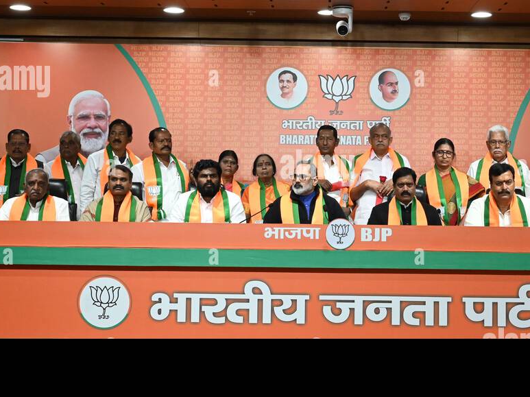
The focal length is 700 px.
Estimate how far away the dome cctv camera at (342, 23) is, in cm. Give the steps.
Endpoints: (342, 5), (342, 36)
Actual size: about 25.9 cm
Size in the image = 36 - 5 = 31 px
Depth = focal length * actual size / size in the image = 700 * 25.9 / 31 = 584.8 cm
